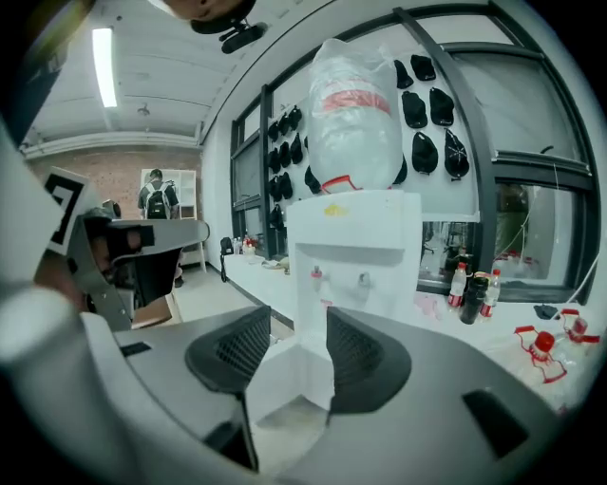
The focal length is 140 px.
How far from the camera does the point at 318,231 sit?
307 mm

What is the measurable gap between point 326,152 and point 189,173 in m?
3.000

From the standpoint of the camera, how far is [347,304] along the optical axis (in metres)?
0.327

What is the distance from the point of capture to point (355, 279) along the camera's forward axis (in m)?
0.308

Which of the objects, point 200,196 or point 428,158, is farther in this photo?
point 200,196

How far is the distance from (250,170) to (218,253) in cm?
130.1

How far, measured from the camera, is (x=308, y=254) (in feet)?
1.228

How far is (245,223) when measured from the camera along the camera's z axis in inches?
80.47

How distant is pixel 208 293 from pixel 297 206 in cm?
177.7

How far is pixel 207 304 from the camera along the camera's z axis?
1.289 meters

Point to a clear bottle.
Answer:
(356, 118)

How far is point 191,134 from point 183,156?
0.503 metres

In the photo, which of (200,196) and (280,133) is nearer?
(280,133)

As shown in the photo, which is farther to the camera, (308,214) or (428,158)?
(428,158)

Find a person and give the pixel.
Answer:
(156, 199)

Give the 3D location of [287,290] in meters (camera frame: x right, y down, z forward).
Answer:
(-0.114, 0.343, 0.986)

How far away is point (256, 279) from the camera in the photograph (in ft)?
4.061

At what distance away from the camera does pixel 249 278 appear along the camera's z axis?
4.392ft

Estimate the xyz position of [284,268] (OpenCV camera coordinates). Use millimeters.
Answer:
(-161, 218, 1203)
